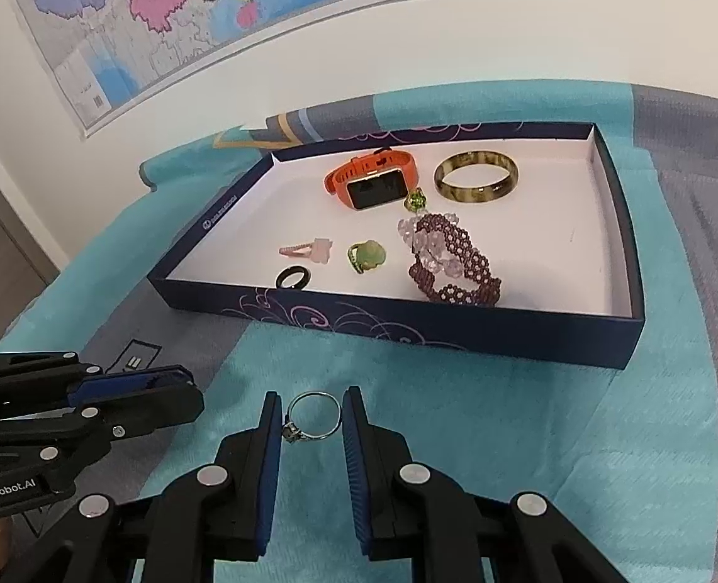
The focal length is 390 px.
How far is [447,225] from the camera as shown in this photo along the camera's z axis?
19.5 centimetres

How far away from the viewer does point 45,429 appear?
96 millimetres

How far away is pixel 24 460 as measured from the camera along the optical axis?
80 mm

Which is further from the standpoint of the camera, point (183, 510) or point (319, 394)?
point (319, 394)

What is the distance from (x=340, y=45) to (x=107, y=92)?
44.0 centimetres

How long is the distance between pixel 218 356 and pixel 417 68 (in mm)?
318

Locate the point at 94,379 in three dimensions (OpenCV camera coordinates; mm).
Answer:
(-117, 39, 140)

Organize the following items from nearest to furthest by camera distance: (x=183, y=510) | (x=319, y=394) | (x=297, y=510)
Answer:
1. (x=183, y=510)
2. (x=297, y=510)
3. (x=319, y=394)

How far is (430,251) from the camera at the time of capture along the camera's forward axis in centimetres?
20.4

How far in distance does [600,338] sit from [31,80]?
1011 millimetres

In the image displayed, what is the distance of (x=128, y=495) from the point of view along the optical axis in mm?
155

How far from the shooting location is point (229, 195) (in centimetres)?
32.1

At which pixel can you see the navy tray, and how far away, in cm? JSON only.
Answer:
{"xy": [433, 324], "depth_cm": 16.3}

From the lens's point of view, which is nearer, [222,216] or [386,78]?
[222,216]

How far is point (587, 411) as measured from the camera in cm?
12.8

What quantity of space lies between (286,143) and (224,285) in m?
0.280

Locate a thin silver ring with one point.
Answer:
(314, 418)

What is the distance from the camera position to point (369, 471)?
81 mm

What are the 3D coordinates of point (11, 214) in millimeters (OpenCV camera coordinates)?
(-1217, -299, 933)
